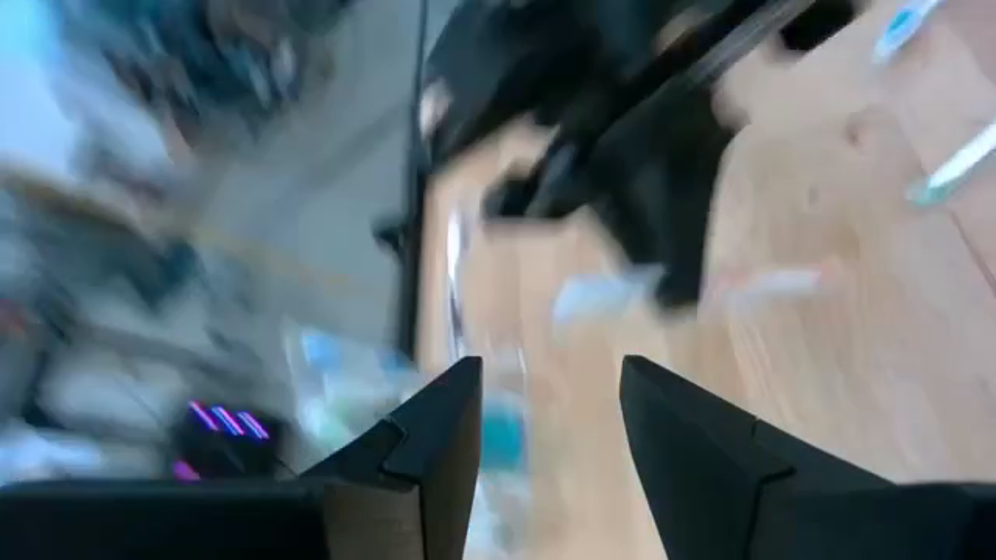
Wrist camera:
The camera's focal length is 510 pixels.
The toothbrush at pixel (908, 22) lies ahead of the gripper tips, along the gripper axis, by 29.6 centimetres.
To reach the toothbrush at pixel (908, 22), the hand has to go right.
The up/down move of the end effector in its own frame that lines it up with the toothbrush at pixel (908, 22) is 10.9 centimetres up.
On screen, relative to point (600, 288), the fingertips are lower.
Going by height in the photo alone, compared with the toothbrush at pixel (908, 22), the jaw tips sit lower.
